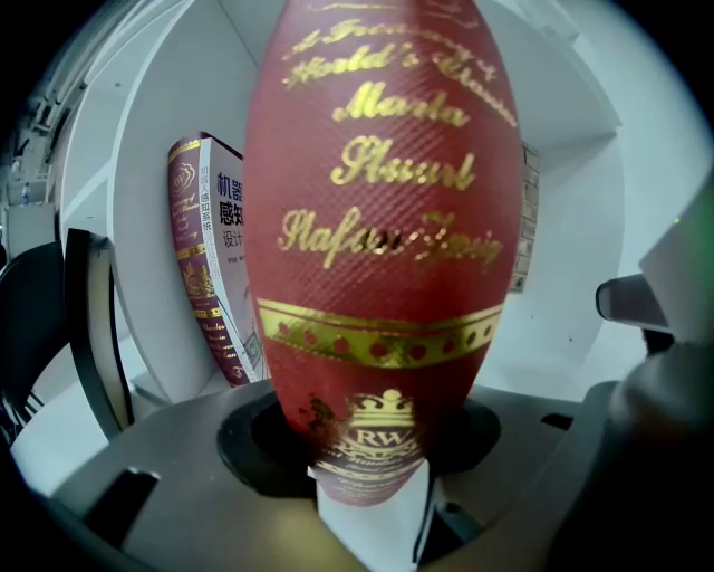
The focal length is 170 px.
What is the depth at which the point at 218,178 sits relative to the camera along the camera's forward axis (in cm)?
10.3

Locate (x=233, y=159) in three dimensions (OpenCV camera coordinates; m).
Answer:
(-0.121, -0.126, 0.118)

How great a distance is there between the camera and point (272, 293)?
0.155ft

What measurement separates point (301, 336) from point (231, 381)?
20.0 centimetres

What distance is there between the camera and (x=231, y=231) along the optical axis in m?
0.130

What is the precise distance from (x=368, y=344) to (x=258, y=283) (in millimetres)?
39

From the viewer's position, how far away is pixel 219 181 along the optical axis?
105 millimetres

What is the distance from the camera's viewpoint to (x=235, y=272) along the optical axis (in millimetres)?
136

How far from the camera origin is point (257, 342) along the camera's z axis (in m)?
0.160

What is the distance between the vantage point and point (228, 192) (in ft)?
0.391

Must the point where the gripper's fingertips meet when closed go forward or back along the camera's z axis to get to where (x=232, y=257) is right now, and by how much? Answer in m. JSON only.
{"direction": "forward", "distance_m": 0.022}

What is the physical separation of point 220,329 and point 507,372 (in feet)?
1.359

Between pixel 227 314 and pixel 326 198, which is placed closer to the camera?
pixel 326 198

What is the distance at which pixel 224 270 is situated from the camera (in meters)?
0.119

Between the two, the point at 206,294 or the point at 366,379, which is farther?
the point at 206,294

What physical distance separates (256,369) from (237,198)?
0.571ft

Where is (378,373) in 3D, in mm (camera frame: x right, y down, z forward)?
(6, 26, 47)

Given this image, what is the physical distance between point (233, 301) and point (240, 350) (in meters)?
0.047

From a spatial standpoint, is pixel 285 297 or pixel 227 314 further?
pixel 227 314

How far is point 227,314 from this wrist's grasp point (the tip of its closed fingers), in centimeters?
12.5

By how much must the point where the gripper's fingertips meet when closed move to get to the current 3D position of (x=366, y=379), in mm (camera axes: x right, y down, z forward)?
(-5, -26, -62)

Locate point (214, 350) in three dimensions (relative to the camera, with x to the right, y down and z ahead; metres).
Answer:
(-0.155, 0.067, 0.144)

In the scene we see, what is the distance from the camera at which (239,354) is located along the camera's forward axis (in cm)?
13.4
